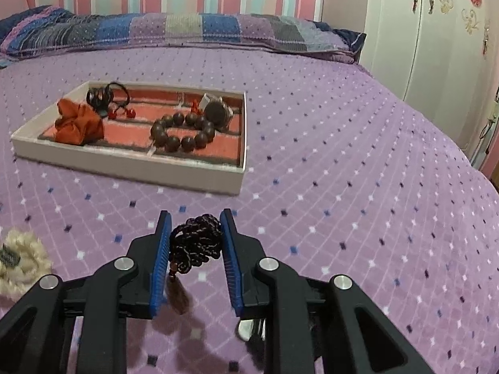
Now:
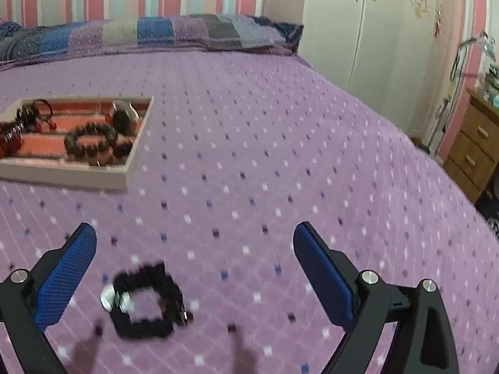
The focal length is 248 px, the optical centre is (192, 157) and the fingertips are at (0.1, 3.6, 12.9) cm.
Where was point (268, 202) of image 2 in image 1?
[376, 213]
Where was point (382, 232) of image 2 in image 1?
[463, 247]
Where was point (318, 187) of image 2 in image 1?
[411, 200]
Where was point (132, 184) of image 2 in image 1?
[244, 187]
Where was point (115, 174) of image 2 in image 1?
[230, 173]
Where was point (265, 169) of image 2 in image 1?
[367, 179]
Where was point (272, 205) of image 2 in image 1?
[380, 216]
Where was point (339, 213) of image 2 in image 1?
[431, 227]
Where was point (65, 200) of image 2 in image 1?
[162, 199]
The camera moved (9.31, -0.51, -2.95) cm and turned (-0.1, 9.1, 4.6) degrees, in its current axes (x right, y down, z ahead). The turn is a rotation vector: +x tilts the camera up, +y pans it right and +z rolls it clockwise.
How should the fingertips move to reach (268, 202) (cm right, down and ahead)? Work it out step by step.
Same point in image 1: (376, 213)
Lens distortion: too large to triangulate
Depth by eye ≈ 29.0 cm
Right of the camera ≈ 9.4 cm
Down from the camera ≈ 5.5 cm
Offset = (right, down, depth) - fingertips = (9.4, 5.5, 29.0) - (0.1, 3.6, 12.9) = (9.3, 1.9, 16.1) cm
Between the fingers? no
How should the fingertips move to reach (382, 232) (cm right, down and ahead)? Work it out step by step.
Same point in image 1: (463, 247)
Lens distortion: too large to triangulate
Depth by eye ≈ 23.6 cm
Right of the camera ≈ 24.2 cm
Down from the camera ≈ 9.6 cm
Offset = (right, down, depth) - fingertips = (24.2, 9.6, 23.6) - (0.1, 3.6, 12.9) = (24.1, 6.0, 10.7) cm
Between the fingers? no
